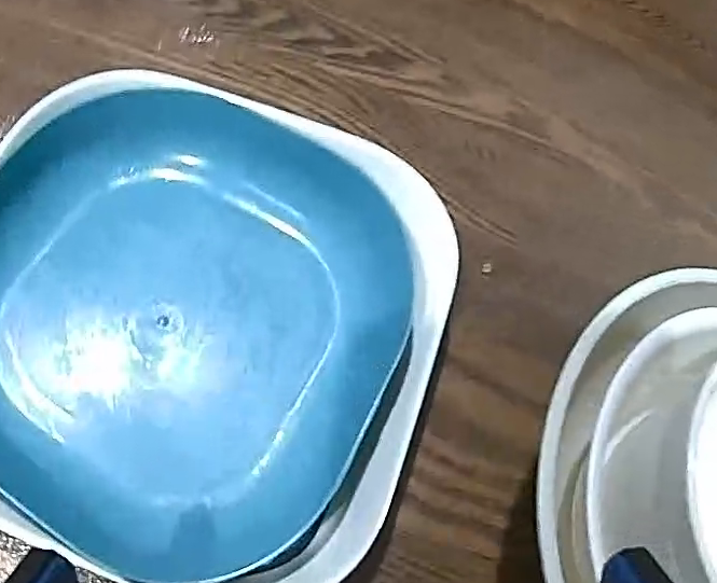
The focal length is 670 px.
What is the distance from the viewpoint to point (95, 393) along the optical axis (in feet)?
0.56

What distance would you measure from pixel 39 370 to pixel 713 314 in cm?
19.4

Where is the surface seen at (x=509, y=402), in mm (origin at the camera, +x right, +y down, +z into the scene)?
(49, 36, 210)

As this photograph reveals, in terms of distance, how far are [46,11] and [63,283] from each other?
151 millimetres

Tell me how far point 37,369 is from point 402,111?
0.549 feet

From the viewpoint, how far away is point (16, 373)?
0.548ft

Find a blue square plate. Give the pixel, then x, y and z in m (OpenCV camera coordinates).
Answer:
[162, 358], at (-0.055, 0.018, 0.179)

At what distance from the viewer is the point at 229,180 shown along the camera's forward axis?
8.08 inches

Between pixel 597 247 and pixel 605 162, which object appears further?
pixel 605 162

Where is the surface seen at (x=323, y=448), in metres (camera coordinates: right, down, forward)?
(-0.009, 0.040, 0.164)

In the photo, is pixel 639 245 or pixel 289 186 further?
pixel 639 245

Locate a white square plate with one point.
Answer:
(431,272)

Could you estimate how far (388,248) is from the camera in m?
0.18

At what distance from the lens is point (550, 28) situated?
0.31 meters

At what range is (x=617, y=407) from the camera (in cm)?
15.3

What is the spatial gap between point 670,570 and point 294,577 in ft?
0.29

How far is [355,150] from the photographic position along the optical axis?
0.685 ft

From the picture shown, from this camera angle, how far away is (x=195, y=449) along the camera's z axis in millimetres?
170

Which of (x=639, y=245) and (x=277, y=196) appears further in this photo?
(x=639, y=245)
